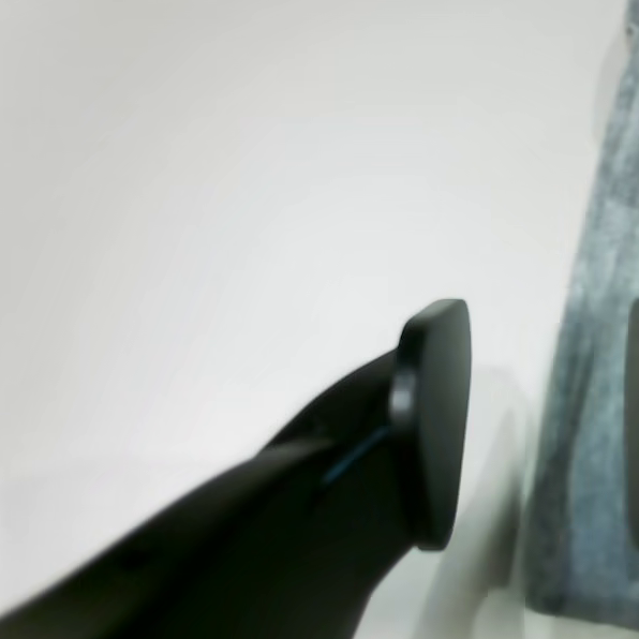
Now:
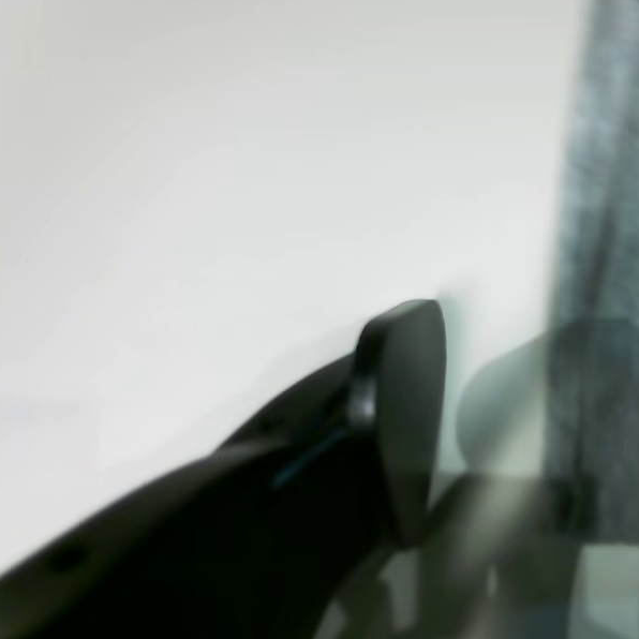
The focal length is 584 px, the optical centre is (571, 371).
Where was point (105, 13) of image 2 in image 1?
[266, 240]
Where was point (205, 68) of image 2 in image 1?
[319, 271]
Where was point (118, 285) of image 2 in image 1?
[244, 408]
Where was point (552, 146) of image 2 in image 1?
[551, 321]
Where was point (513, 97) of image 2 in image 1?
[524, 287]
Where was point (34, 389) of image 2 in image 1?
[183, 473]
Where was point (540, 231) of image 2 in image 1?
[536, 383]
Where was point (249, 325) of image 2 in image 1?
hidden
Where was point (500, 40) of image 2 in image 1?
[518, 248]
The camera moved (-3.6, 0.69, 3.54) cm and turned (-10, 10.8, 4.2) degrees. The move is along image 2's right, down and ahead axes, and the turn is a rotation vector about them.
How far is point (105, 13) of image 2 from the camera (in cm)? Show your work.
In image 1: (266, 240)
Lens distortion: too large to triangulate
Depth ≈ 10.0 cm
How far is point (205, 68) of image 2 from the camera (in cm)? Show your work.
In image 1: (319, 271)
Lens distortion: small
Corrected for the turn = (319, 271) rotated by (10, -10.8, -4.2) degrees = (146, 170)
Shift in y = 170 - 68 = 102 px
Pixels from centre = 170 - 371 = -201 px
Depth = (focal length · move down - pixels from centre · move ahead) / shift = (584 · 0.69 - (-201) · 3.54) / 102 = (402.96 - (-711.54)) / 102 = 1114.5 / 102 = 10.9 cm
